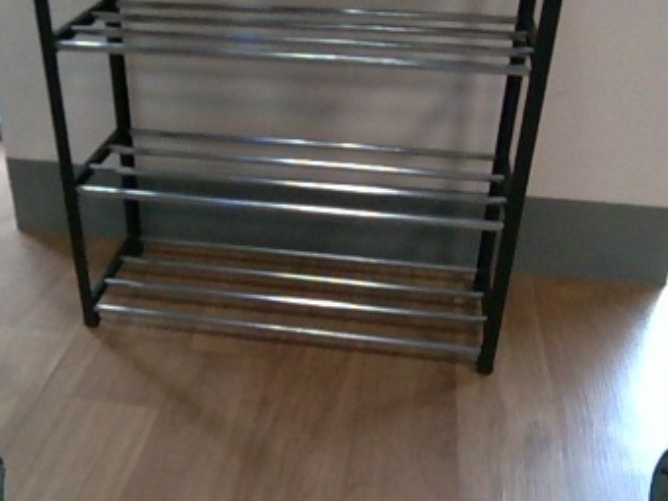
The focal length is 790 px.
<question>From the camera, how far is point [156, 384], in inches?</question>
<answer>approx. 35.1 in</answer>
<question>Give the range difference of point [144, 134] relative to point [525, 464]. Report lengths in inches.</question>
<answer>approx. 11.4 in</answer>
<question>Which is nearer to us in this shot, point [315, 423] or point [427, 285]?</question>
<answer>point [315, 423]</answer>
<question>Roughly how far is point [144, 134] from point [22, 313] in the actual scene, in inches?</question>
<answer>approx. 11.9 in</answer>
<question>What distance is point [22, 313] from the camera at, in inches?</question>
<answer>approx. 39.7 in</answer>
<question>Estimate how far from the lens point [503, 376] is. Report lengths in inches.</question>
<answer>approx. 36.8 in</answer>
